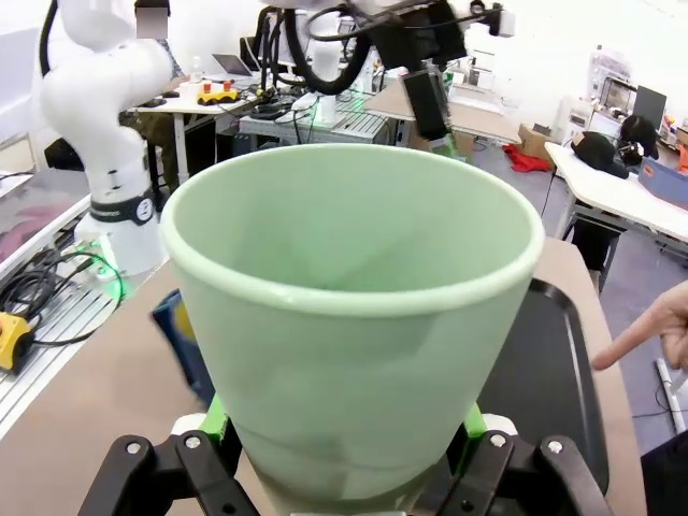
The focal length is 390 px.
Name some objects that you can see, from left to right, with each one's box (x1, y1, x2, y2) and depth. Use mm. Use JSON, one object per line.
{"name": "laptop", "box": [213, 54, 253, 77], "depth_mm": 2320}
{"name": "black tray", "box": [478, 280, 608, 492], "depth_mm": 370}
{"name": "red cloth", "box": [502, 144, 550, 173], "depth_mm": 3645}
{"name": "cardboard box", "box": [519, 125, 554, 168], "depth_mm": 3749}
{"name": "black cap", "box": [572, 131, 615, 172], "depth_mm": 1139}
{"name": "black monitor", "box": [633, 86, 666, 130], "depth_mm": 2499}
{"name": "blue plastic bin", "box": [639, 158, 688, 210], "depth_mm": 1021}

